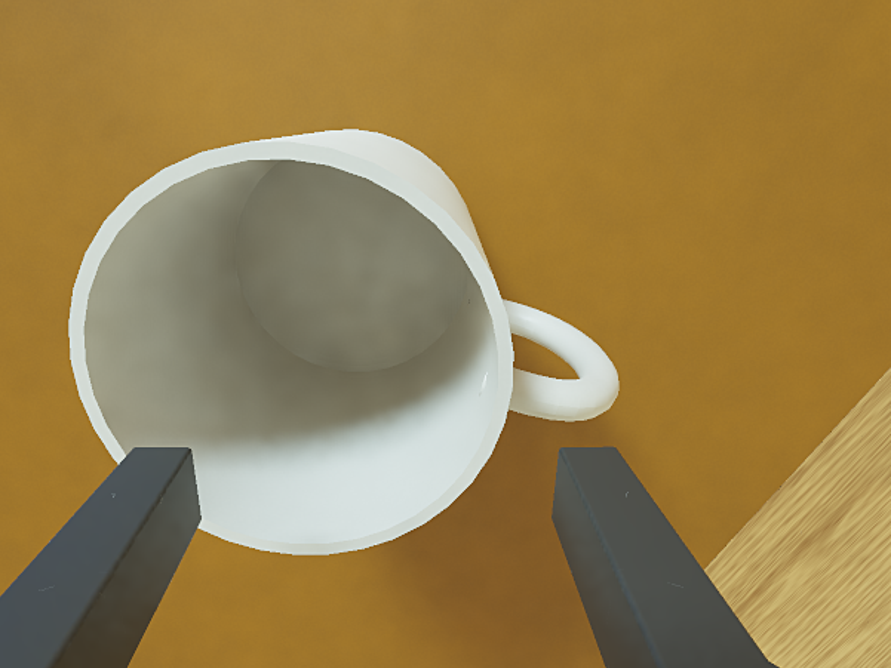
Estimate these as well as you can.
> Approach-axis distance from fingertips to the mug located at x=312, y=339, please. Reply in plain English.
In the gripper's forward direction, the gap from the tips to the mug located at x=312, y=339 measures 128 mm.
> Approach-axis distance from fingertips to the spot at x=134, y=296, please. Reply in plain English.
In the gripper's forward direction, the gap from the tips to the spot at x=134, y=296 measures 50 mm.
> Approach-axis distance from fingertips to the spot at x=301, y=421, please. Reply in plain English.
In the gripper's forward direction, the gap from the tips to the spot at x=301, y=421 measures 83 mm.
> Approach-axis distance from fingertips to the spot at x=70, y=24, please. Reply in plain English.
In the gripper's forward direction, the gap from the tips to the spot at x=70, y=24 measures 135 mm.
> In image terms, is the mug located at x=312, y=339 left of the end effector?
yes
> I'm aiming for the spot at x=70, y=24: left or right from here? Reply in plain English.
The spot at x=70, y=24 lies to the gripper's left.
